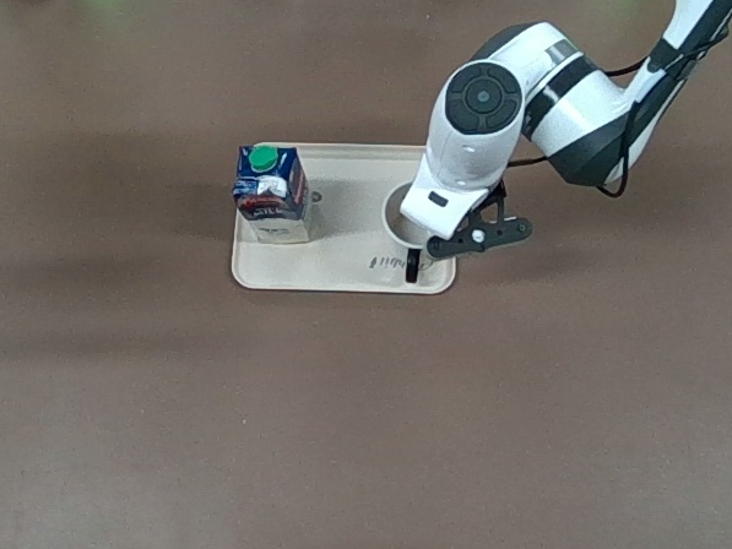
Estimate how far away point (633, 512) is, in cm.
99.4
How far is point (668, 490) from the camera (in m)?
1.001
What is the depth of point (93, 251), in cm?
113.2
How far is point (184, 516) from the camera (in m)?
1.006
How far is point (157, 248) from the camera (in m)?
1.133
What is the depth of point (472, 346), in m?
1.067
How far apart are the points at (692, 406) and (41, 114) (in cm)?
100.3
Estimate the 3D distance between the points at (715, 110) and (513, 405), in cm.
53.6
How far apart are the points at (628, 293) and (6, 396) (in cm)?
83.8
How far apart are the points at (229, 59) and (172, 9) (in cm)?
13.5
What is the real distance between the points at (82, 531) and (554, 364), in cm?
63.4
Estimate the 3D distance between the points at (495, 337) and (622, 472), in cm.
22.6
